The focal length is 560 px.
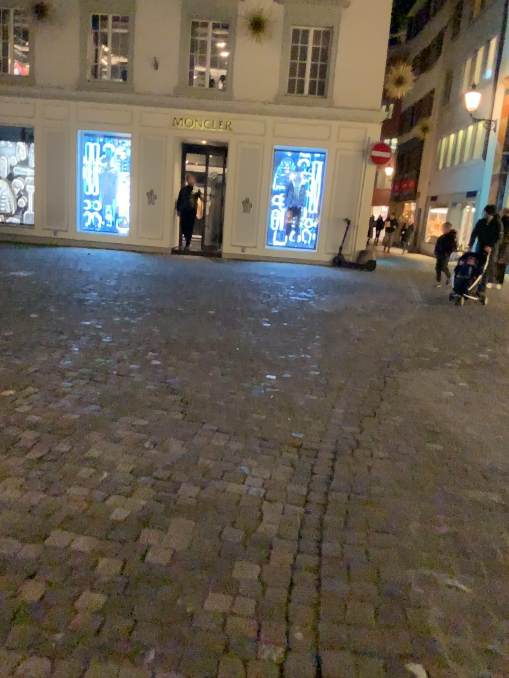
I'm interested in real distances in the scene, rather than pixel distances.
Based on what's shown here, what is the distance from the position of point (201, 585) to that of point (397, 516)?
3.23 feet

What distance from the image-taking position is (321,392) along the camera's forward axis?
4168mm

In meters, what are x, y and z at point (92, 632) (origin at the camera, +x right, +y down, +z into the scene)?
(-0.49, 0.92, 1.71)

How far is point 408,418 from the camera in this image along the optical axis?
375cm

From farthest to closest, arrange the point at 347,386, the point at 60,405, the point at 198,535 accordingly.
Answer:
the point at 347,386, the point at 60,405, the point at 198,535

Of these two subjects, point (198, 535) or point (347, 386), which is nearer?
point (198, 535)

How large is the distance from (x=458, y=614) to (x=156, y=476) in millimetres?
1432

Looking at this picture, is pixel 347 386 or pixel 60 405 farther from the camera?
pixel 347 386

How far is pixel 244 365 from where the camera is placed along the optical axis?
15.2 ft

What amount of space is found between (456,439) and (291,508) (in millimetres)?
1430

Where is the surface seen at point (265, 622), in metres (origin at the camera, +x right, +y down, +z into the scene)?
(0.04, 0.96, 1.83)

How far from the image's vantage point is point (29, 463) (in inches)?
106

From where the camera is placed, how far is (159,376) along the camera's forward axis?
4156mm

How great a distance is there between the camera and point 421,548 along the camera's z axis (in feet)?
7.42

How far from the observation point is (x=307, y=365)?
4.82 metres

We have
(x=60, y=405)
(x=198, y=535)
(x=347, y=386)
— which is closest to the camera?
(x=198, y=535)

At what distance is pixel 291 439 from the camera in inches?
129

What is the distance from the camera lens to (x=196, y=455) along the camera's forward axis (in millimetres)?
2957

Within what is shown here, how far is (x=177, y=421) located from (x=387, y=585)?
1.70 meters

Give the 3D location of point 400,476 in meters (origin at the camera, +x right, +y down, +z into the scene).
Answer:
(0.76, 0.75, 2.89)

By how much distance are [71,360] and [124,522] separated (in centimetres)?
226

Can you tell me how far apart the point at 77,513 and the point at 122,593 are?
526mm
